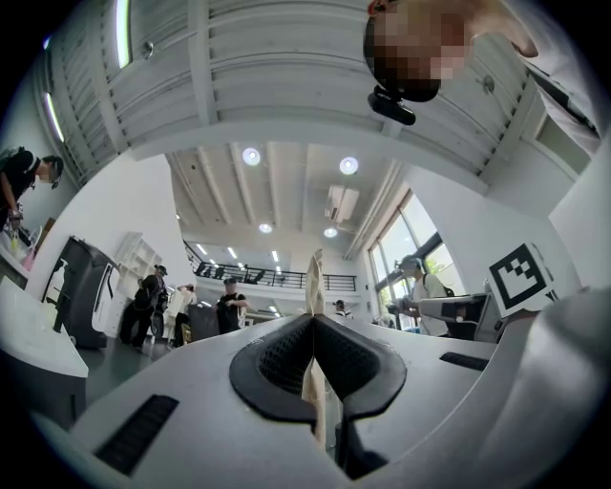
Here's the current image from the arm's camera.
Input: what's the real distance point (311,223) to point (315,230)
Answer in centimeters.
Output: 48.4 centimeters
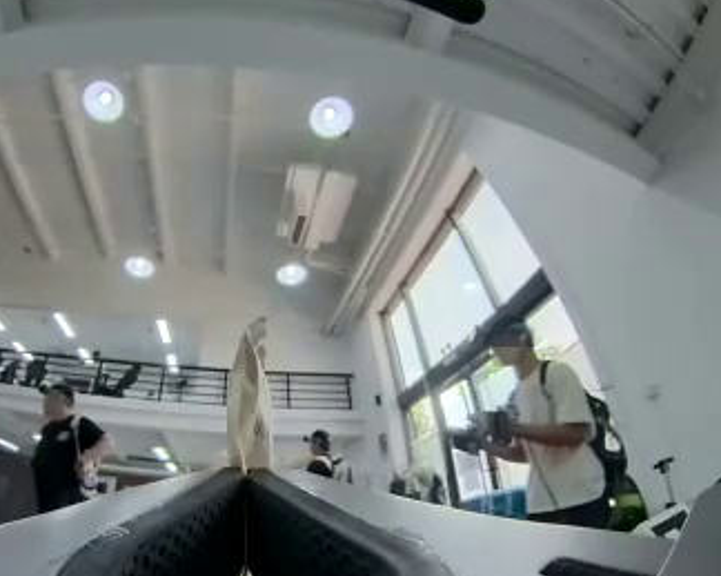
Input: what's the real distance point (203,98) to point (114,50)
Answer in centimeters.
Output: 415.2 centimeters
